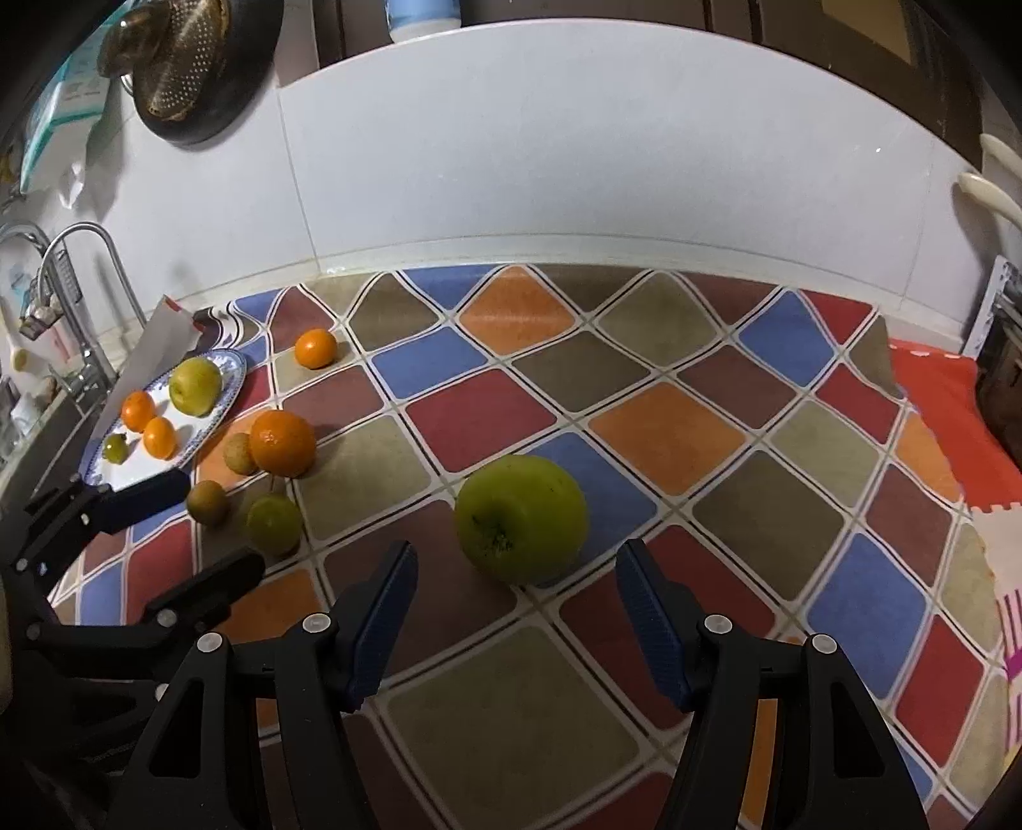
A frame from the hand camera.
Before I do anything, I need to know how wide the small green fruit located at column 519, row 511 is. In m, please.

0.048 metres

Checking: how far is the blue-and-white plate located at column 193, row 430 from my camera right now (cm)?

24.0 centimetres

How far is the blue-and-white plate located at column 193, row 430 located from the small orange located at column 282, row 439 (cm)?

15.0 centimetres

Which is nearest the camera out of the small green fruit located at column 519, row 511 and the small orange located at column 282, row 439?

the small green fruit

